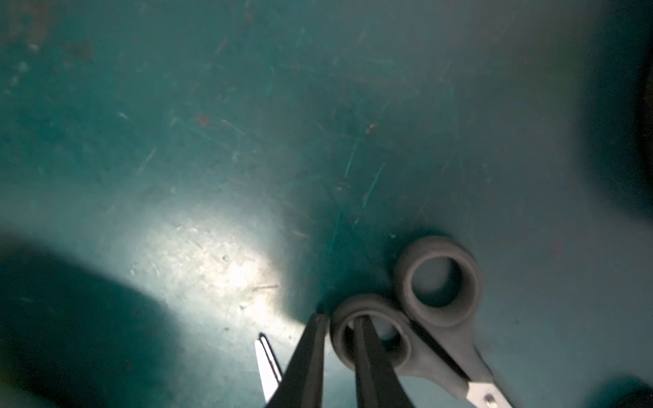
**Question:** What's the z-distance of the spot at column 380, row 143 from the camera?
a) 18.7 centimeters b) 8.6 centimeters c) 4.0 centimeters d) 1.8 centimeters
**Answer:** b

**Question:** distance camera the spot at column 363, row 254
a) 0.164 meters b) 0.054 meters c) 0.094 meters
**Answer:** c

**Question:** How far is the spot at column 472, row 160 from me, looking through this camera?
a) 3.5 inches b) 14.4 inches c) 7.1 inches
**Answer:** a

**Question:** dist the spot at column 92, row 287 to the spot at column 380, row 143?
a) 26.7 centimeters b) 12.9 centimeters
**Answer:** b

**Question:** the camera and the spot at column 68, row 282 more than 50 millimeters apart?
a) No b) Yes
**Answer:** b

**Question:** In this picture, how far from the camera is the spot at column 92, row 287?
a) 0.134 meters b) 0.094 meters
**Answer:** b

